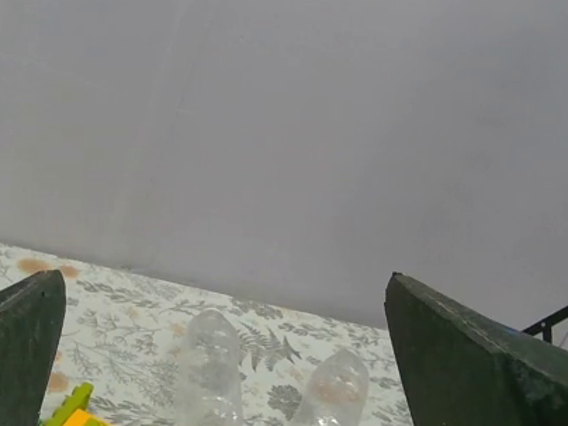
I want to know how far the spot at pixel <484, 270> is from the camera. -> I'd say 92 centimeters.
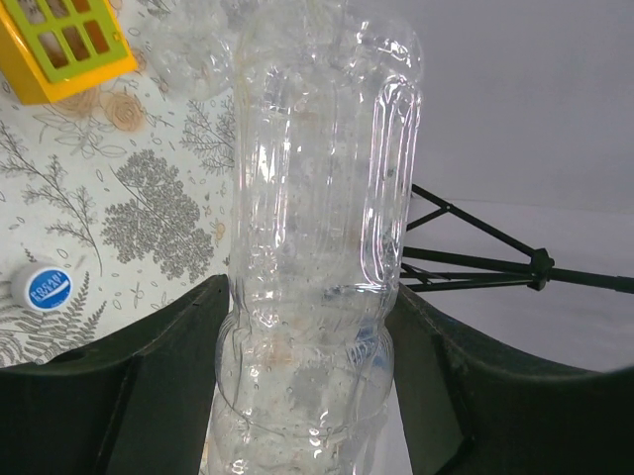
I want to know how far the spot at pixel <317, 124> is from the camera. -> I'd say 14 centimeters.
